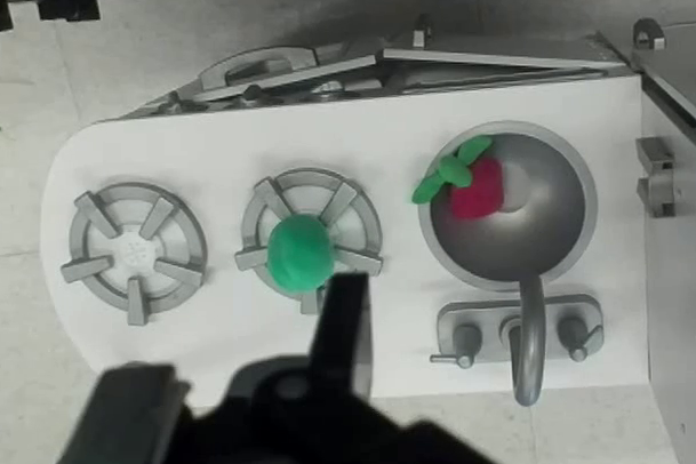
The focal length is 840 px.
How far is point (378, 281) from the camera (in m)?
0.800
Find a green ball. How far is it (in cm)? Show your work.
Position in the image: (302, 253)
Edges: (300, 215), (300, 292)
Size in the image = 292 - 215 = 77 px
True size ~ 6.7 cm
Depth = focal length * true size / size in the image = 840 * 6.7 / 77 = 73.1 cm
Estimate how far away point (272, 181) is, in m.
0.767
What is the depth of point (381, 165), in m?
0.765
